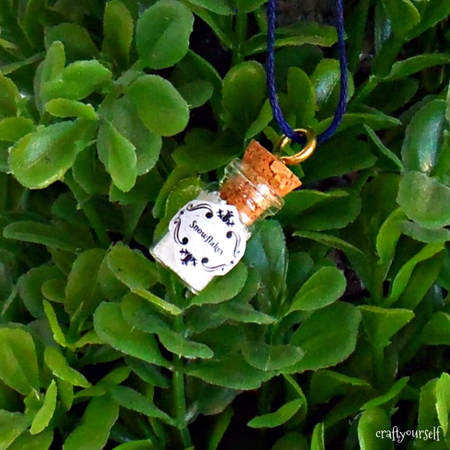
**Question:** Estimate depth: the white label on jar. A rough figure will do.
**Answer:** Looks like 0.16m.

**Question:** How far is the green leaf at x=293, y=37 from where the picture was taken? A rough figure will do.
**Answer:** Estimated at 0.16m.

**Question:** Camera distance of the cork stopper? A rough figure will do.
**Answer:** I'd estimate 0.16m.

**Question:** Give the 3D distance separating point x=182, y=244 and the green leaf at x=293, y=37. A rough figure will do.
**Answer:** 0.04m

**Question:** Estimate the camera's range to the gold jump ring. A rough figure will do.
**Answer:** Roughly 0.16m from the viewpoint.

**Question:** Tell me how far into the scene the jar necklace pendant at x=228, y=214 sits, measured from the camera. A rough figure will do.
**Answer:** The camera is 0.16m from the jar necklace pendant at x=228, y=214.

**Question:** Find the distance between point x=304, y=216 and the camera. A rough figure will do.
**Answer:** The depth is 0.17m.

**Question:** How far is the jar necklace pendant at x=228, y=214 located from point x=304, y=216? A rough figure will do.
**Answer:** Somewhere around 0.02m.

